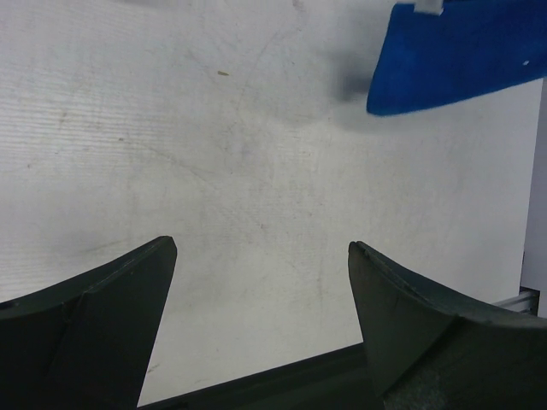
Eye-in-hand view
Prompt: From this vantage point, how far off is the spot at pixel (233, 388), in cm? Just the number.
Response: 39.4

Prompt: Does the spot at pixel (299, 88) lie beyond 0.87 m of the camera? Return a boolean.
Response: False

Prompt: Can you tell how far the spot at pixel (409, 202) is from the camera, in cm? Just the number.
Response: 51.8

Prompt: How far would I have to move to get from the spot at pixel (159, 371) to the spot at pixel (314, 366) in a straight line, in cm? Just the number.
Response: 20.9

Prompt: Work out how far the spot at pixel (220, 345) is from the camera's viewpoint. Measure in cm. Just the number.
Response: 37.9

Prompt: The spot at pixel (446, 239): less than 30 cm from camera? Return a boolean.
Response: False

